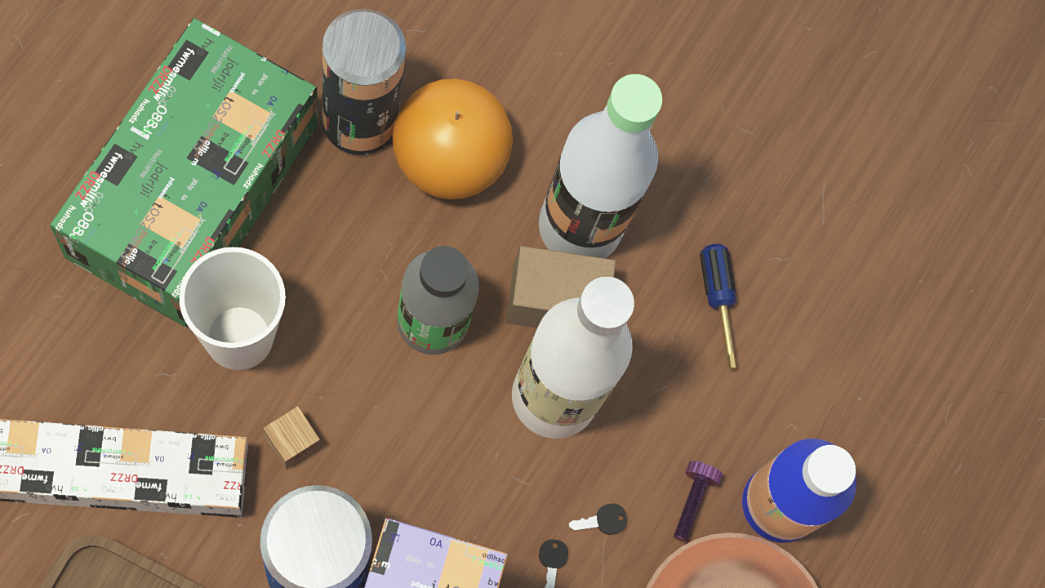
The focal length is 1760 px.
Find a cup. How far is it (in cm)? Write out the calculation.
Pixel: (233, 305)
Edges: (202, 256), (270, 349)
Span in the image = √((270 - 202)² + (349 - 256)²) = 115 px
True span ≈ 7.6 cm
Distance from the camera = focal length × true span / span in the image = 1760 × 7.6 / 115 = 116.3 cm
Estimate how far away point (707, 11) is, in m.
1.307
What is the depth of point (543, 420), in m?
1.162
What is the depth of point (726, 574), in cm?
118.2
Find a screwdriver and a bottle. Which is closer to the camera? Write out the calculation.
Screwdriver: at (720, 290), depth ≈ 122.5 cm
Bottle: at (575, 360), depth ≈ 104.7 cm
Comparison: 104.7 < 122.5
Closer: bottle
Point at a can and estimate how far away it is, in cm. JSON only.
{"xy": [316, 540], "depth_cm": 104.4}
